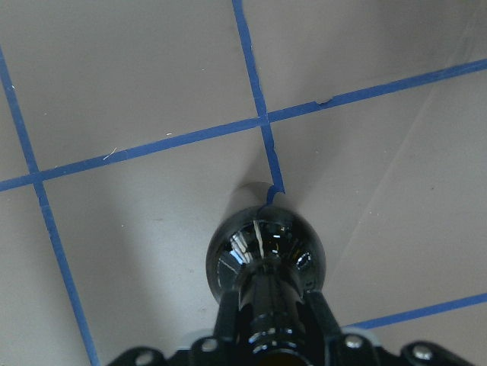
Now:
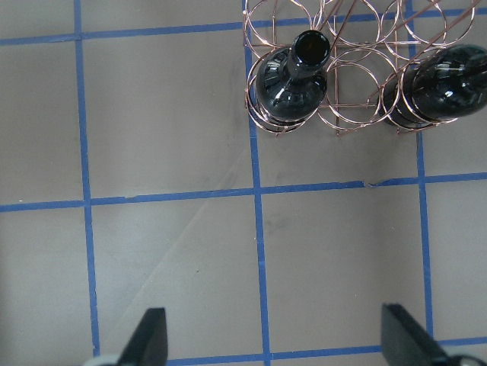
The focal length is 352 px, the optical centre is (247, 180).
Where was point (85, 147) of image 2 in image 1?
[248, 38]
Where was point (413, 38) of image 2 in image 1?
out of view
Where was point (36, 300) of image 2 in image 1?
hidden
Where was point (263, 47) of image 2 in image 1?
out of view
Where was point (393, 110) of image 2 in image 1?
out of view
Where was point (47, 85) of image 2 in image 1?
out of view
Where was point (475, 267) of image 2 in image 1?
out of view
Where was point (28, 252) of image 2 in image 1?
[194, 204]
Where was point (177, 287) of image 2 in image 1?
[407, 214]
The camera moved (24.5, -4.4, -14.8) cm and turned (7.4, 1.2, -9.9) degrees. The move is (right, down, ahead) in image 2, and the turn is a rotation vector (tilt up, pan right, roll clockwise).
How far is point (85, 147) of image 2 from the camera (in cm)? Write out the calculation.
Match in image 1: (248, 38)
Lens distortion: small
Without the rotation = (248, 38) rotated by (-7.4, -1.2, 9.9) degrees = (260, 90)
Parallax in x = 260 - 85 = 175 px
Pixels from centre = 260 - 247 = 13 px
Depth = (focal length * move right - pixels from centre * move ahead) / parallax = (352 * 24.5 - 13 * (-14.8)) / 175 = (8624 - (-192.4)) / 175 = 8816.4 / 175 = 50.4 cm
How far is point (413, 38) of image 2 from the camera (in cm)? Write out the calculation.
Match in image 1: out of view, so can't triangulate
Estimated depth ~ 50.7 cm
